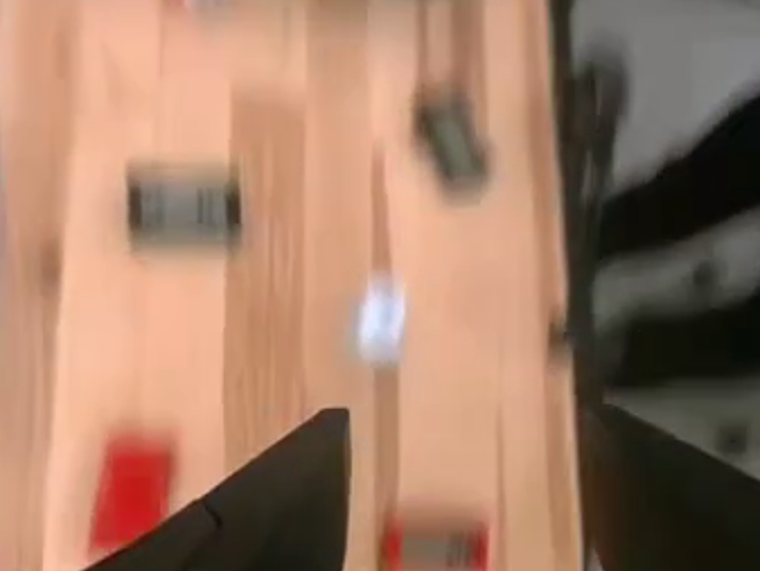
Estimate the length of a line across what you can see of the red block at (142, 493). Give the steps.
Actual span: about 3.9 cm
Endpoints: (97, 485), (170, 498)
Span in pixels = sqrt((170 - 97)^2 + (498 - 485)^2) = 74 px
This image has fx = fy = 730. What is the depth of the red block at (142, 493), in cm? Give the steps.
Distance from the camera = focal length * actual span / span in pixels = 730 * 3.9 / 74 = 38.5 cm
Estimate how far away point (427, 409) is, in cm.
46.4
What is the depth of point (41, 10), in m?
0.425
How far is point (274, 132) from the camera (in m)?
0.462
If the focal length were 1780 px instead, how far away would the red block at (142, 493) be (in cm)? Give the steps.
Distance from the camera = focal length * actual span / span in pixels = 1780 * 3.9 / 74 = 93.8 cm
